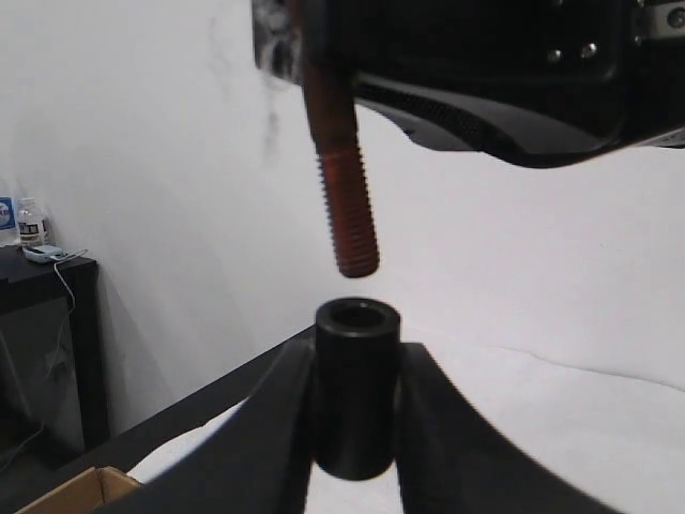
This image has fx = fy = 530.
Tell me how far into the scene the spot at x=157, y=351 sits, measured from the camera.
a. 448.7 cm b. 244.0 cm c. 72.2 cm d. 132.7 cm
d
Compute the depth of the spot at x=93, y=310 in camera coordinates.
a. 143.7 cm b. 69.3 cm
a
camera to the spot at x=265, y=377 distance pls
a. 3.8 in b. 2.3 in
a
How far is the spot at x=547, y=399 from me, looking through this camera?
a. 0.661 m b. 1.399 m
a
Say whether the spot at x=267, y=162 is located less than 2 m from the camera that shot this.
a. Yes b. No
a
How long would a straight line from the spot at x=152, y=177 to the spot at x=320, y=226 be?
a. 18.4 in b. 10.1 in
a
